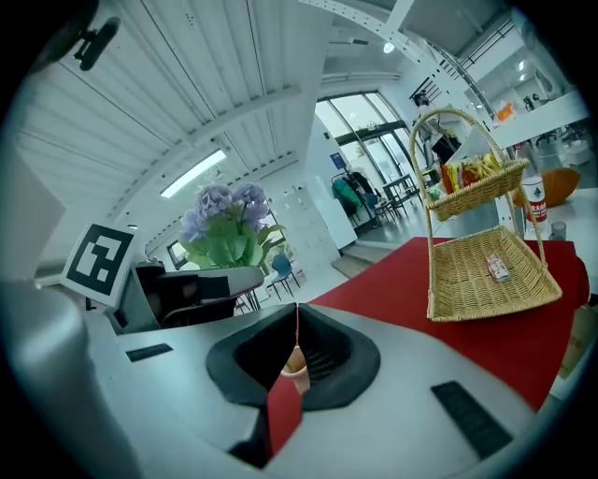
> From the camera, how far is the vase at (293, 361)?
approx. 0.27m
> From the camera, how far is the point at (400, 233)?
approx. 2.09m
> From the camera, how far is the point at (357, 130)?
approx. 3.58m
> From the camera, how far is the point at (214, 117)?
approx. 1.34m
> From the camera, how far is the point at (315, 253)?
approx. 2.93m
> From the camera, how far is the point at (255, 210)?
approx. 0.17m
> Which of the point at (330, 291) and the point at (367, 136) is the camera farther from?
the point at (367, 136)
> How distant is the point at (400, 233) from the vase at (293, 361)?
approx. 2.53m
